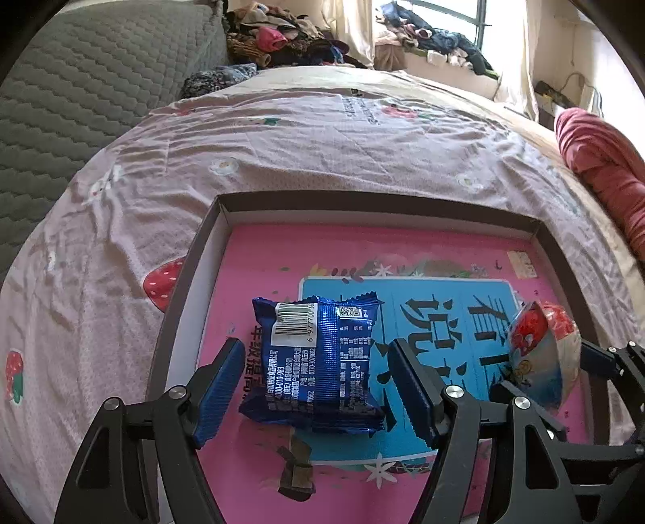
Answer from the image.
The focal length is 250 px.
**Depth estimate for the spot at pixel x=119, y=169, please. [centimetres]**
Close to 27.2 cm.

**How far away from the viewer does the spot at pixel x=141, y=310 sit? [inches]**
It's about 5.8 in away.

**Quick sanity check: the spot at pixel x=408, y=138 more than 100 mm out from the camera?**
Yes.

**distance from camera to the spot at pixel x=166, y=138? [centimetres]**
Maybe 31.7 cm.

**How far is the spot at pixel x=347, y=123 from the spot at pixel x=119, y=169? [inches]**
~14.2 in

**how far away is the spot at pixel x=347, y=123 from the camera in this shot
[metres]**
The camera is 0.311 m from the spot at pixel x=347, y=123.

